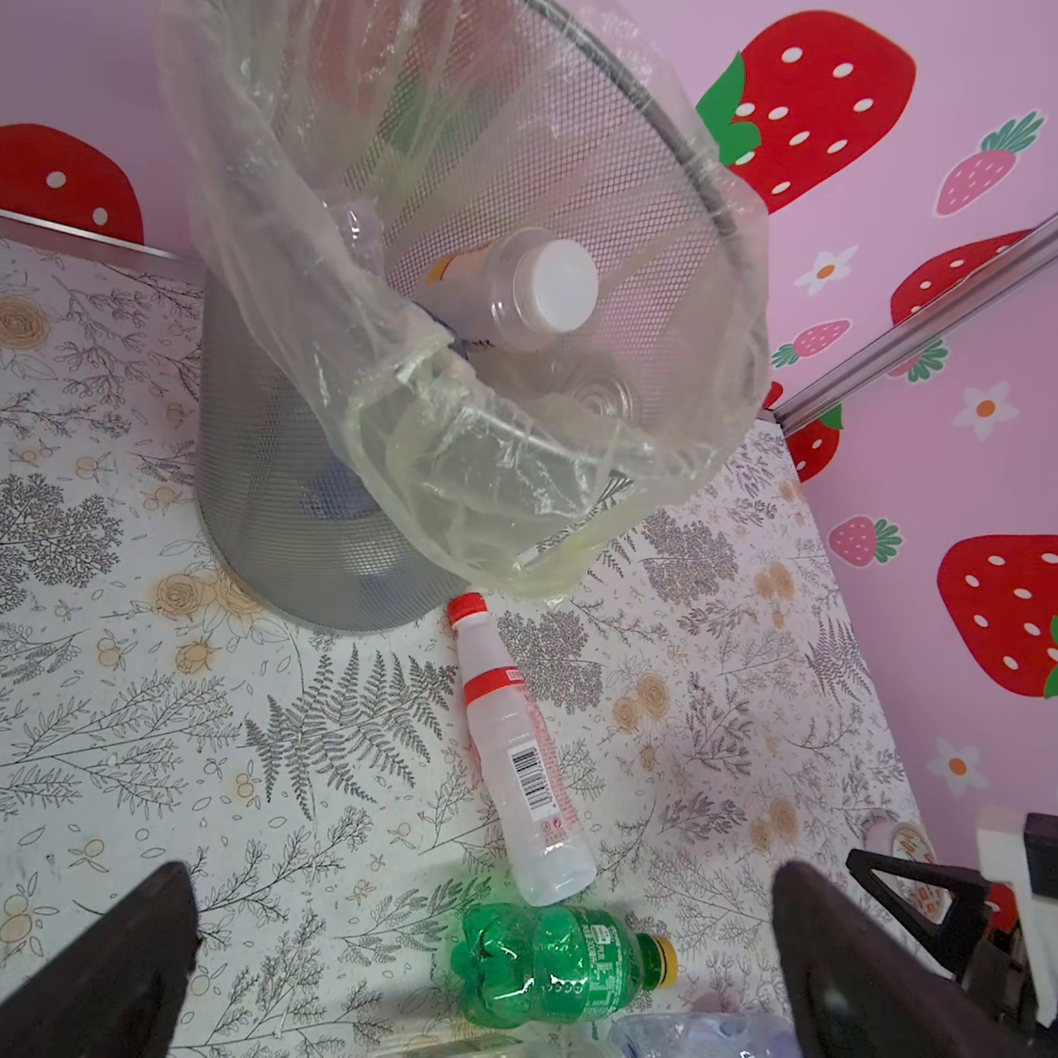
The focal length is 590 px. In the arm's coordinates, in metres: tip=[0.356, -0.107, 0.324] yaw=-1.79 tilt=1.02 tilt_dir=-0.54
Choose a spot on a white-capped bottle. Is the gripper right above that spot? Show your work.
White-capped bottle: pixel (538, 285)
Going straight down, the gripper lands at: (232, 894)
Error right in the image ≈ 0.066 m
Error up in the image ≈ 0.243 m
Image right, in the arm's axes = (cos(yaw), sin(yaw)) = (cos(-1.79), sin(-1.79)) = (-0.217, -0.976)
Image up, in the arm's axes = (-sin(yaw), cos(yaw)) = (0.976, -0.217)
Move = error right × image right + error up × image up = 0.066 × (-0.217, -0.976) + 0.243 × (0.976, -0.217) = (0.223, -0.117) m
Target = tip + move = (0.356, -0.107) + (0.223, -0.117) = (0.579, -0.224) m
Length of the move = √(0.223² + (-0.117)²) = 0.252 m
Lined up (within 0.02 m)? 0.252 ≥ 0.02, so no
